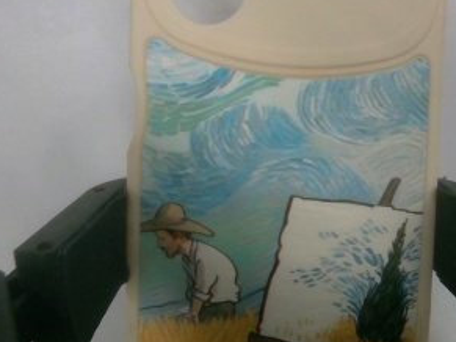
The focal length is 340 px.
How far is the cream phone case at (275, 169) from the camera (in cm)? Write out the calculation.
True size ≈ 7.0 cm
Edges: (129, 169), (434, 169)
Size in pixels = 434 − 129 = 305 px
Distance = focal length × true size ÷ size in pixels = 340 × 7.0 ÷ 305 = 7.8 cm
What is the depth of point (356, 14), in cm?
7.4
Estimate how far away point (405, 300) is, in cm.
7.7
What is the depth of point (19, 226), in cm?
12.8
